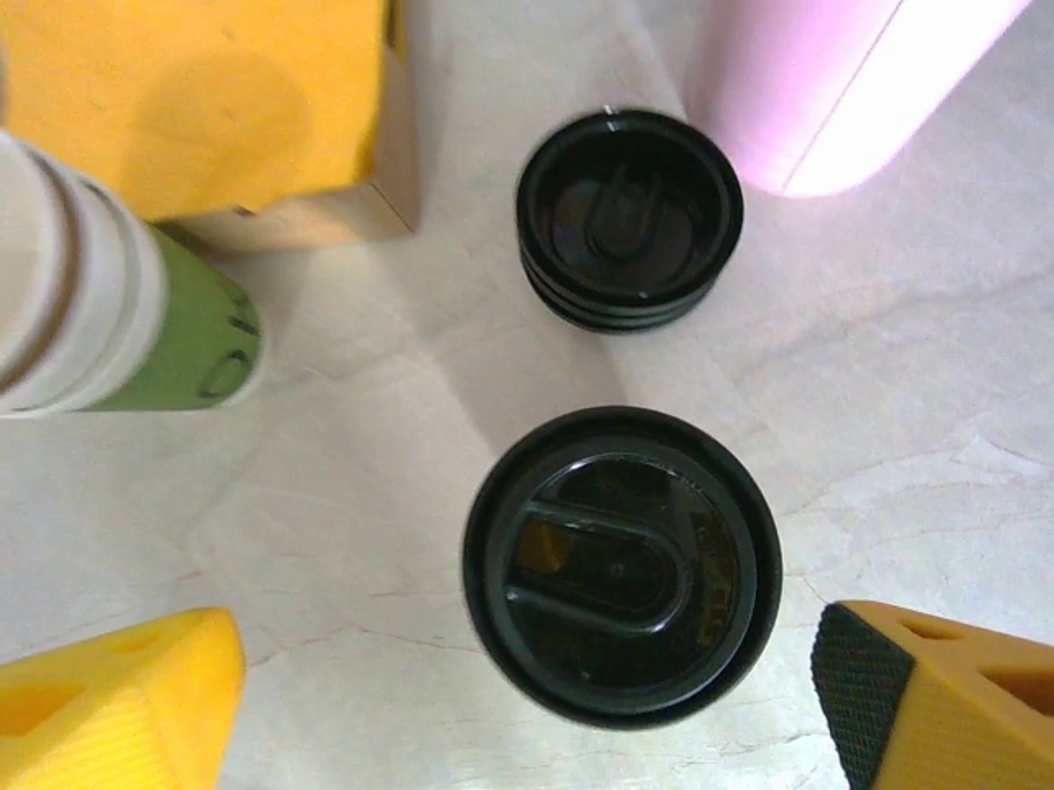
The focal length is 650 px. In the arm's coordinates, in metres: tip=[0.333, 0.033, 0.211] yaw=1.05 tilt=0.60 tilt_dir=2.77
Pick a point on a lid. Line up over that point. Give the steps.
Lid: at (623, 571)
Where the gripper would land: (562, 568)
Offset right in the picture ≈ 0.017 m
Offset up in the picture ≈ -0.001 m
Picture right, in the arm's axes = (cos(yaw), sin(yaw)) = (cos(1.05), sin(1.05)) = (0.498, 0.867)
Picture up, in the arm's axes = (-sin(yaw), cos(yaw)) = (-0.867, 0.498)
Move = offset right × picture right + offset up × picture up = 0.017 × (0.498, 0.867) + (-0.001) × (-0.867, 0.498) = (0.009, 0.014) m
Target = tip + move = (0.333, 0.033) + (0.009, 0.014) = (0.342, 0.047) m
Distance to move = √(0.009² + 0.014²) = 0.017 m
Lined up to begin with (within 0.02 m)? 0.017 < 0.02, so yes
